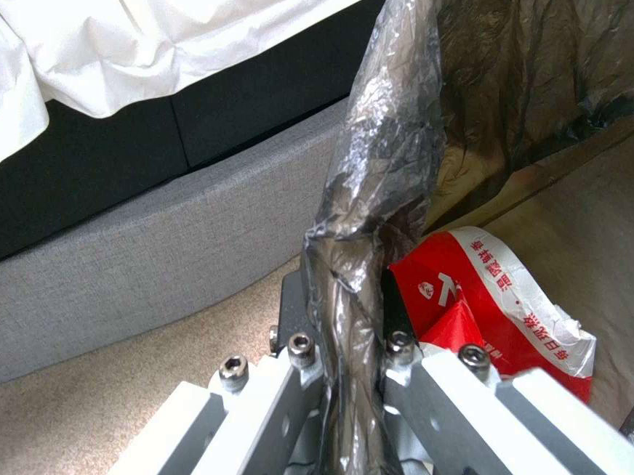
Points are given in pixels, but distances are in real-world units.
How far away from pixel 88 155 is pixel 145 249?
96 millimetres

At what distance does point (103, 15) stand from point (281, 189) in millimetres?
227

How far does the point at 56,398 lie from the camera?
436 millimetres

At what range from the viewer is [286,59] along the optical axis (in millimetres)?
377

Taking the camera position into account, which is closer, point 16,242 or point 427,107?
point 427,107

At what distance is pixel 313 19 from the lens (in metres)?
0.34

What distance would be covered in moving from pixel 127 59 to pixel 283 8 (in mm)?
141

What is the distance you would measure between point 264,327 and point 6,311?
296 millimetres

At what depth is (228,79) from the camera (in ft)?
1.17

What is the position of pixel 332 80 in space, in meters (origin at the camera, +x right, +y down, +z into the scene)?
(0.019, -0.143, 0.432)

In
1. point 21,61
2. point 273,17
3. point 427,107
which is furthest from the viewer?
point 273,17

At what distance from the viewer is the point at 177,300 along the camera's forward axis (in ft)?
1.49

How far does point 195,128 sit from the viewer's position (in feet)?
1.22

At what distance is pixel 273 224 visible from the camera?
452mm

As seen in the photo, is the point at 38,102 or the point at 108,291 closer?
the point at 38,102

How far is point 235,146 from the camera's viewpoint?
1.326ft

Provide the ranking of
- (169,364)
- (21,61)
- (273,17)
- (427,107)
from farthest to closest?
(169,364) → (273,17) → (21,61) → (427,107)

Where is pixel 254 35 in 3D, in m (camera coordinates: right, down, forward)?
(-0.058, -0.142, 0.329)

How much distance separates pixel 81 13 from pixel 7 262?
244mm

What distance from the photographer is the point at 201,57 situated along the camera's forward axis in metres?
0.32

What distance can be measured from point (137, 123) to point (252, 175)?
0.402ft

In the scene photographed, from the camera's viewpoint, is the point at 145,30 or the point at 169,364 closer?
the point at 145,30

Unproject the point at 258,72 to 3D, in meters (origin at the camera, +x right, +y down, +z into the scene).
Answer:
(-0.061, -0.129, 0.369)
